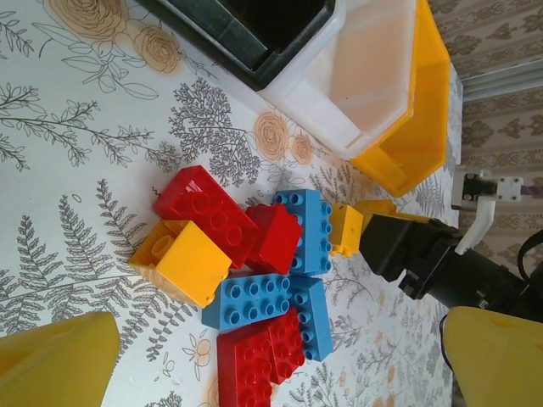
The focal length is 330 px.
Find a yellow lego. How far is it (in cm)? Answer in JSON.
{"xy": [178, 258], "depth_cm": 16.9}
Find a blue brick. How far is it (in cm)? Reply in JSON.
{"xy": [248, 300], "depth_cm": 22.0}
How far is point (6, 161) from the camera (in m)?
0.142
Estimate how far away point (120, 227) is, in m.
0.178
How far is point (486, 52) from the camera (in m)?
0.699
